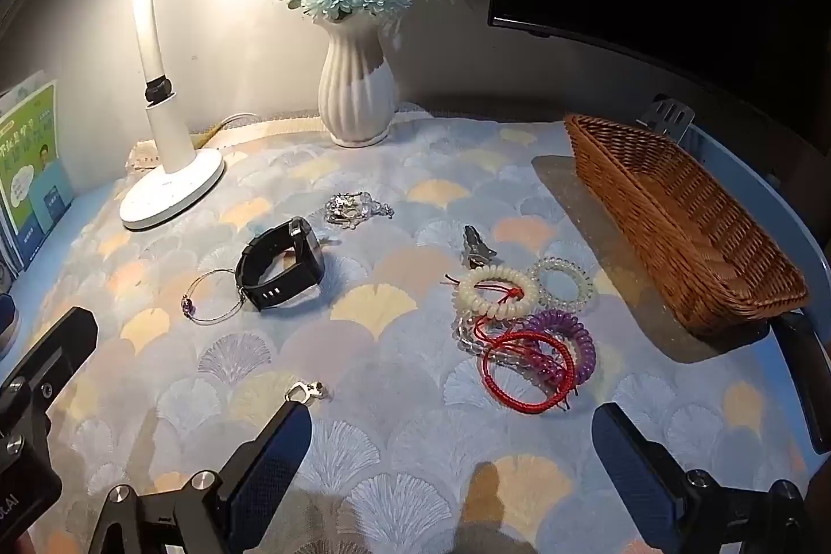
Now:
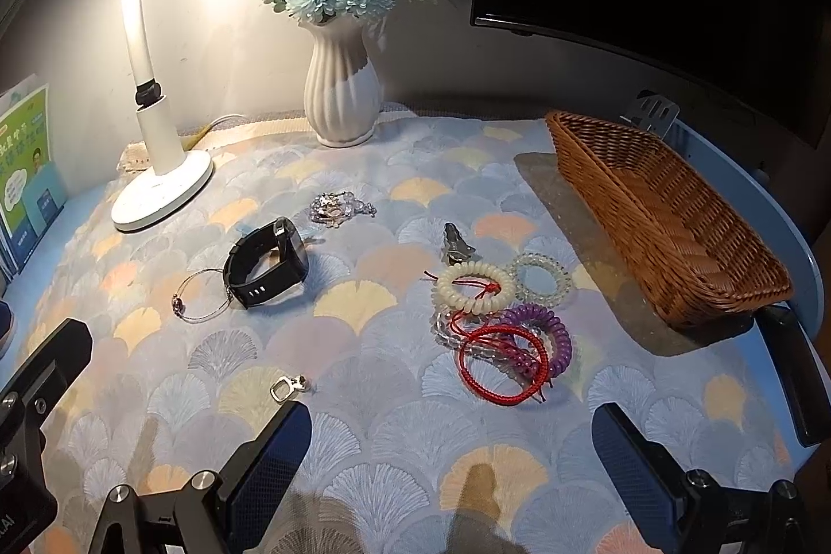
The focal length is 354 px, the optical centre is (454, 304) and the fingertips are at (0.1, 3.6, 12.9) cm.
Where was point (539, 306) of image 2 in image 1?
[563, 312]
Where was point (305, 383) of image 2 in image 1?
[322, 389]
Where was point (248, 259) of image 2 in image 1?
[261, 260]
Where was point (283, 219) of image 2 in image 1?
[299, 218]
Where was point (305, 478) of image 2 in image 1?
[322, 489]
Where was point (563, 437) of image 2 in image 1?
[587, 446]
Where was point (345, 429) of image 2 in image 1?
[363, 437]
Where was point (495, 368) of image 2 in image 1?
[519, 376]
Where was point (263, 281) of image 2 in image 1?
[277, 283]
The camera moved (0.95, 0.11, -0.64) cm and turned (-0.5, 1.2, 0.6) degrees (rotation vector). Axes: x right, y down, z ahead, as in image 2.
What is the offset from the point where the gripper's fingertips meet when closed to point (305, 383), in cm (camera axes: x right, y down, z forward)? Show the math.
In image 1: (322, 389)
Lens distortion: too large to triangulate
Depth by eye ≈ 19.8 cm
Right of the camera ≈ -9.1 cm
Down from the camera ≈ 4.8 cm
Offset = (right, down, depth) - fingertips = (-9.1, 4.8, 19.8) - (0.1, 3.6, 12.9) = (-9.2, 1.2, 6.9) cm
If I closed now, would that point be between the fingertips? no
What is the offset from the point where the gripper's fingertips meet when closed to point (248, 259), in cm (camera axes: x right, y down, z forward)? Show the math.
In image 1: (261, 260)
Lens distortion: too large to triangulate
Depth by eye ≈ 24.8 cm
Right of the camera ≈ -16.5 cm
Down from the camera ≈ -3.6 cm
Offset = (right, down, depth) - fingertips = (-16.5, -3.6, 24.8) - (0.1, 3.6, 12.9) = (-16.6, -7.2, 11.9) cm
If I closed now, would that point be between the fingertips? no
